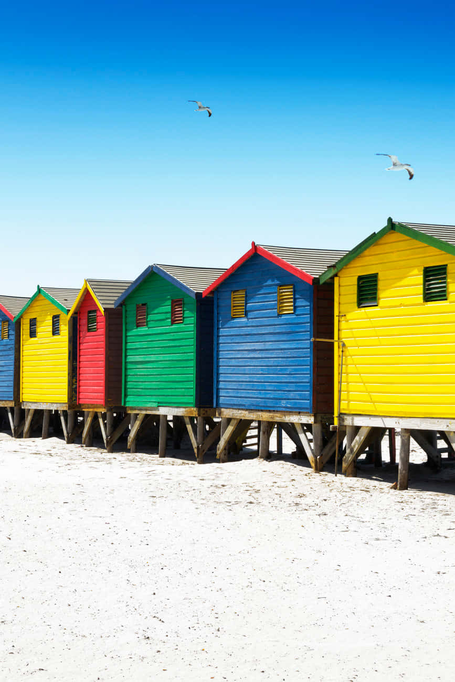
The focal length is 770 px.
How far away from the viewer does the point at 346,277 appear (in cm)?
1728

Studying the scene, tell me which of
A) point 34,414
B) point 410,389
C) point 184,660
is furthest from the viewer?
point 34,414

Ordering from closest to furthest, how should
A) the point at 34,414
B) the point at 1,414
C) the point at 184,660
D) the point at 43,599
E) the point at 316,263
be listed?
the point at 184,660
the point at 43,599
the point at 316,263
the point at 34,414
the point at 1,414

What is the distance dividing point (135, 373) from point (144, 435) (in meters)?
5.52

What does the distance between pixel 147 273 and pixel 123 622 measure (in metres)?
16.2

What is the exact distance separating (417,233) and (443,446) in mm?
12853

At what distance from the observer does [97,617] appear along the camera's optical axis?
341 inches

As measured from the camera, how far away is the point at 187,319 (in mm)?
22344

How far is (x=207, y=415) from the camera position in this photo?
71.5 feet

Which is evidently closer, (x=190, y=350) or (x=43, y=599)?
(x=43, y=599)

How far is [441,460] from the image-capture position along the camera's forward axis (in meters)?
19.5

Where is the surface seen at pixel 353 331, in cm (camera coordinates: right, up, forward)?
(279, 21, 1708)

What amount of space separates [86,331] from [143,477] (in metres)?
9.55

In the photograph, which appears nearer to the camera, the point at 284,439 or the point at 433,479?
the point at 433,479

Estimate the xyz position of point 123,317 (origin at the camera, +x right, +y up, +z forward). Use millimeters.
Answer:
(-3440, 786, 25406)

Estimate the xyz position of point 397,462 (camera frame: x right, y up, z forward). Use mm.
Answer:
(4676, -3366, 21281)

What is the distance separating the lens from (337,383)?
17.4m

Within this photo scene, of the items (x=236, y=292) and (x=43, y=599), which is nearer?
(x=43, y=599)

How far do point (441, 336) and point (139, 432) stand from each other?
13.0m

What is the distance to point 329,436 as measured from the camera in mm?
20453

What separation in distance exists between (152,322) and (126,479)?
6585 millimetres

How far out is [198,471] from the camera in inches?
778

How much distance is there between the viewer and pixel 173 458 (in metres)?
23.6
